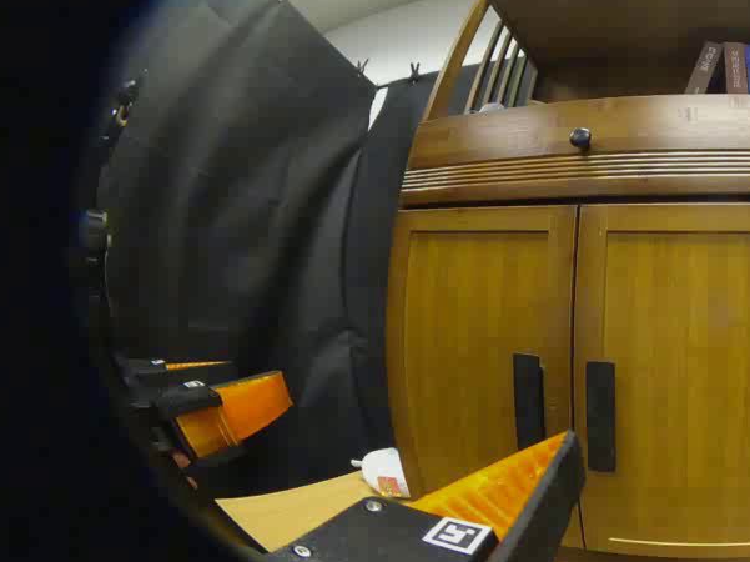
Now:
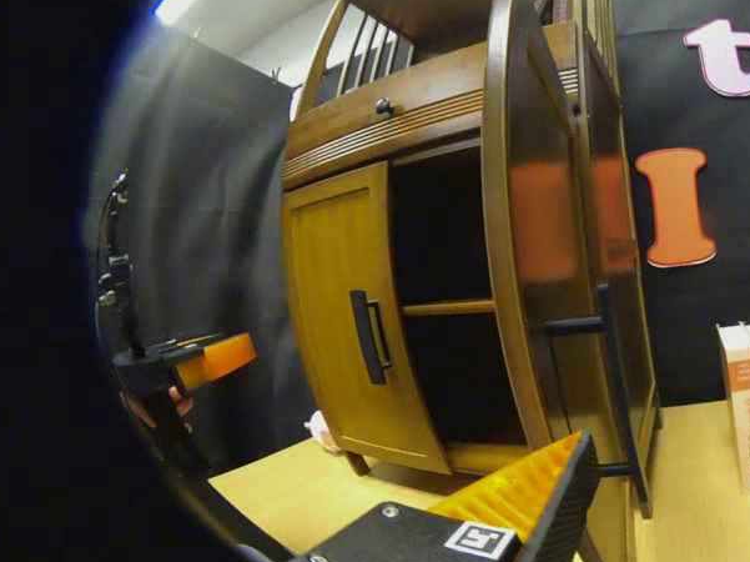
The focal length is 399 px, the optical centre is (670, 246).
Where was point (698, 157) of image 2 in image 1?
out of view
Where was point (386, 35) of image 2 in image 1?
[515, 51]
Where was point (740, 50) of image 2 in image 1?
out of view
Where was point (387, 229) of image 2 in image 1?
[571, 284]
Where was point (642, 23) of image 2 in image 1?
out of view
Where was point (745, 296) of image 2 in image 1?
out of view
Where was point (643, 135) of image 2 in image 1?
out of view
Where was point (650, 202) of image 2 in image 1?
out of view
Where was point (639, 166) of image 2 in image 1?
out of view
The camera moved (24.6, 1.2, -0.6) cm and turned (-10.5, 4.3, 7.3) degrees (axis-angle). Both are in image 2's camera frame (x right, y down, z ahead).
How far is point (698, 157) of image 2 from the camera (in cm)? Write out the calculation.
In image 1: out of view, so can't triangulate
Estimated depth ≈ 104.7 cm
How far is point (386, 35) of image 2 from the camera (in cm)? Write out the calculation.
In image 1: (515, 51)
Lens distortion: too large to triangulate
Estimated depth ≈ 73.7 cm
